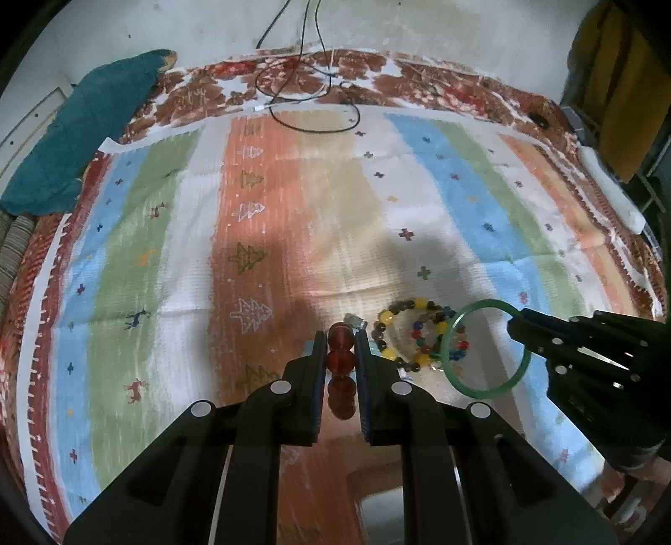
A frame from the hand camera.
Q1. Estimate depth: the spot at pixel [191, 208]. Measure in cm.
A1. 29.5

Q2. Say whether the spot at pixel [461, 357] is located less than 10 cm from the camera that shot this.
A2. No

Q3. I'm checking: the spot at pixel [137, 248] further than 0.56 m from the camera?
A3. No

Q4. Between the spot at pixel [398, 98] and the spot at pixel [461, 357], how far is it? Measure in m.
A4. 0.608

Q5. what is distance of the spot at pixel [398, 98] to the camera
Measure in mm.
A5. 527

